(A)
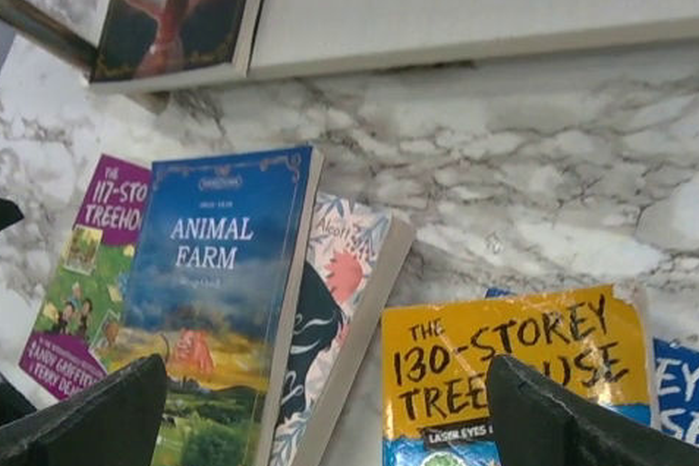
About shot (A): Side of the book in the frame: left.
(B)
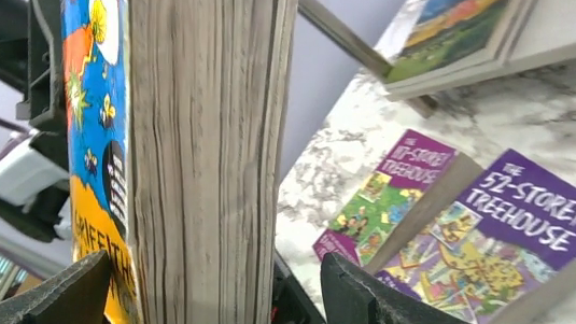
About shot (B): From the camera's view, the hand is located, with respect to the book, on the left.
